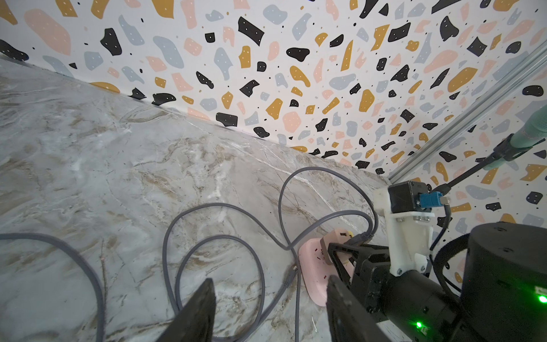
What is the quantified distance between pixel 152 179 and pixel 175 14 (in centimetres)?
28.4

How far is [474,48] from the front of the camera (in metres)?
0.46

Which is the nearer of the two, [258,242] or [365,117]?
[258,242]

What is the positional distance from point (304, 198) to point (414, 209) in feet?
0.88

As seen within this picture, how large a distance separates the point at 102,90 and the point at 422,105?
795mm

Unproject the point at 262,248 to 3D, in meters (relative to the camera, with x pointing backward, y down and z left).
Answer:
(-0.323, 0.112, 0.013)

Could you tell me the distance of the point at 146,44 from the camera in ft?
1.23

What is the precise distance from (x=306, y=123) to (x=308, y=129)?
21 millimetres

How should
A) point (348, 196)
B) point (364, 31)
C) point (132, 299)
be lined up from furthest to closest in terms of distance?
point (348, 196) → point (364, 31) → point (132, 299)

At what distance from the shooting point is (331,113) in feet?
1.77

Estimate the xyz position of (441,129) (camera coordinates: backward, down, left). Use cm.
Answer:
(-62.6, -14.8, -55.9)

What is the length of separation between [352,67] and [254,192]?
36.3 cm

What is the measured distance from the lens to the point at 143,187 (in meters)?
0.30

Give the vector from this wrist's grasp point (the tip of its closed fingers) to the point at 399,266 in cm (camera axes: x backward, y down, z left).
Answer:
(-10.0, 3.4, -13.2)

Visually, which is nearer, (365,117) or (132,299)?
(132,299)

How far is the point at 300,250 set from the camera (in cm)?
34.0

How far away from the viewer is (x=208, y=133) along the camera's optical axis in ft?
1.48

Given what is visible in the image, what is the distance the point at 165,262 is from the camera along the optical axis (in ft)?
0.82

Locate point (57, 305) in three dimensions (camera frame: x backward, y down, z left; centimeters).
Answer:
(-19.0, 11.8, 21.1)

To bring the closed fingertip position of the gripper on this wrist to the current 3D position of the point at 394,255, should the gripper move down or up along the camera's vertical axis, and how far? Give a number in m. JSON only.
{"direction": "down", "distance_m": 0.025}

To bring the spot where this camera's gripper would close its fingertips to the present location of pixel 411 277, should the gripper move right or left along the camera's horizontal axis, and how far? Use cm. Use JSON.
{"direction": "right", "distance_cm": 14.1}

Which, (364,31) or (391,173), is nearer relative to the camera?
(364,31)

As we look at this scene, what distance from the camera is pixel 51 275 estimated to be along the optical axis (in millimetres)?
201

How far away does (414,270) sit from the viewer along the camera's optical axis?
0.20 meters

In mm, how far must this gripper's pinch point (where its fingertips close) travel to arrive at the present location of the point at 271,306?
214

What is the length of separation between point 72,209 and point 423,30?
70.0 centimetres

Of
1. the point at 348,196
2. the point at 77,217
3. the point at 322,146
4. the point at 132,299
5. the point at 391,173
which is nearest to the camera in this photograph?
the point at 132,299
